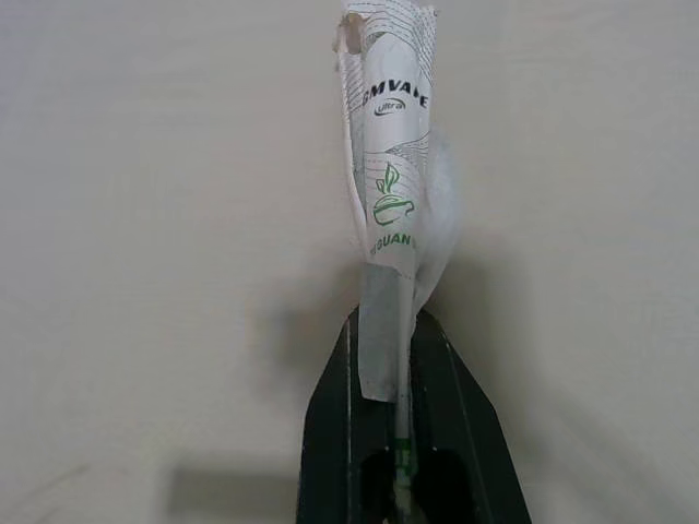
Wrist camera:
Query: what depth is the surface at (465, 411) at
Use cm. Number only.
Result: 6.9
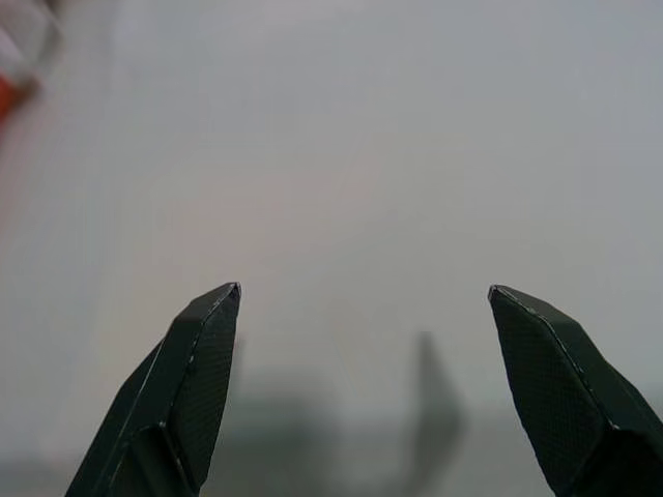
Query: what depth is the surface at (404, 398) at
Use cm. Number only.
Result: 14.9
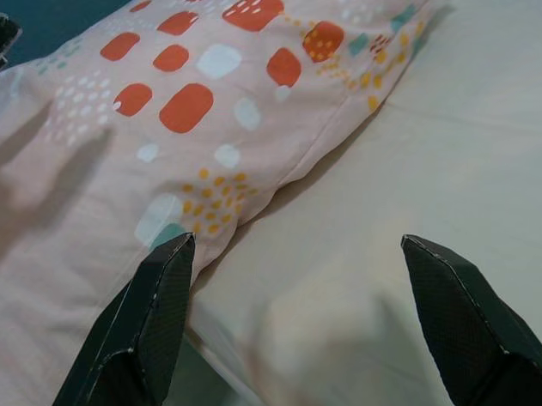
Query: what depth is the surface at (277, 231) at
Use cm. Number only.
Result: 27.9
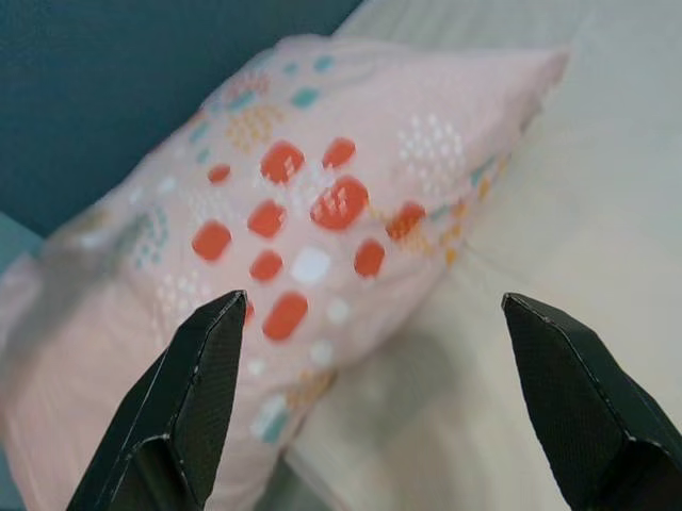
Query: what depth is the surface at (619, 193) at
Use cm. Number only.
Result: 38.6
